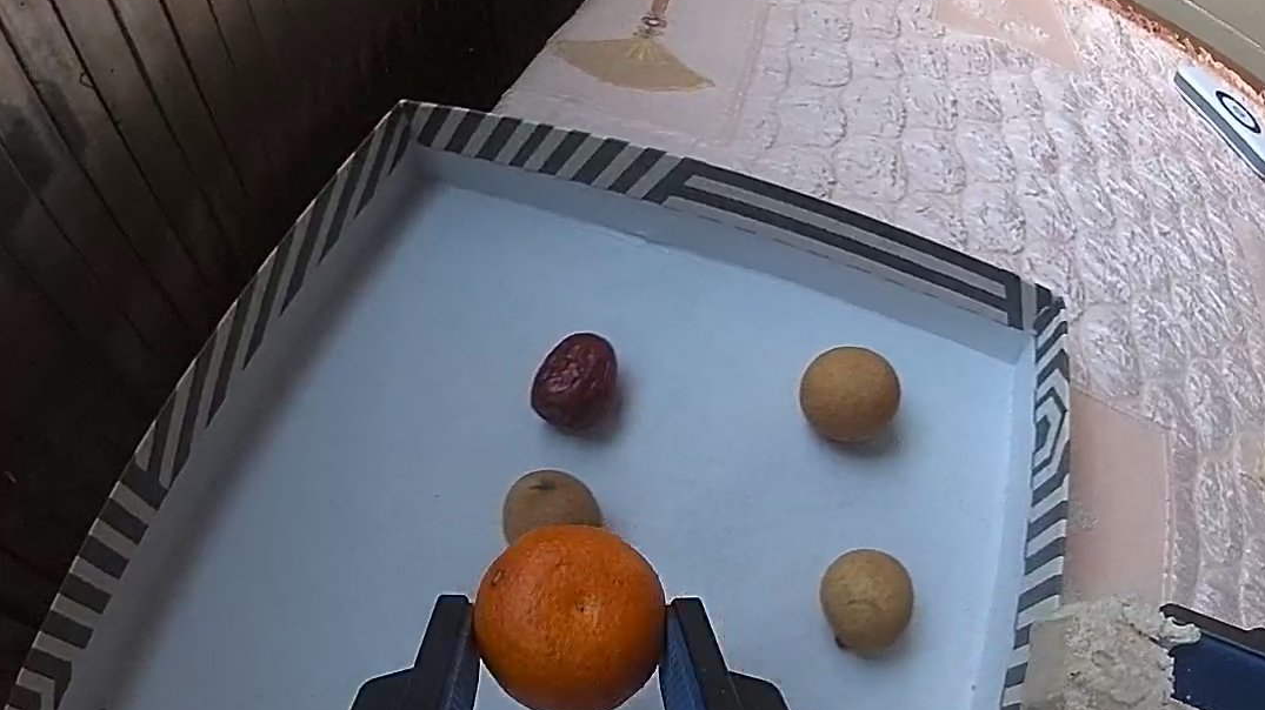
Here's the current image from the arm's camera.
object width the red date ... 2.1 cm
depth reading for the red date ... 19.0 cm
